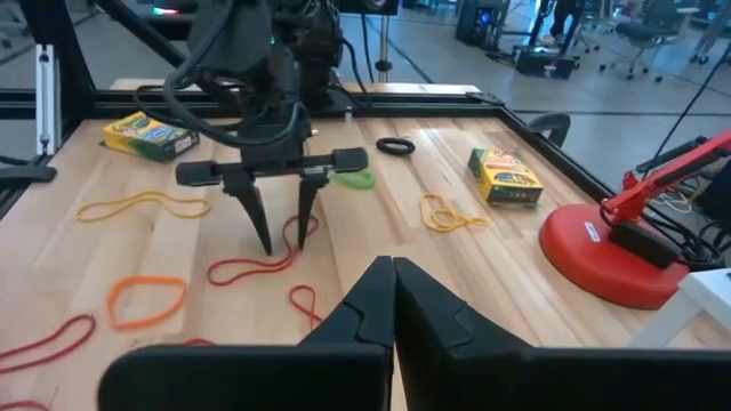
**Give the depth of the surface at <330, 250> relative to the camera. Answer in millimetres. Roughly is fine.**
392mm

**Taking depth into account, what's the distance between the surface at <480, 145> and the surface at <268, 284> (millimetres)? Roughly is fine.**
437mm

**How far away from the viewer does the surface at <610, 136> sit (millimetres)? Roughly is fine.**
2836mm

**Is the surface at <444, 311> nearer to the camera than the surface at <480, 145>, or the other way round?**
the surface at <444, 311>

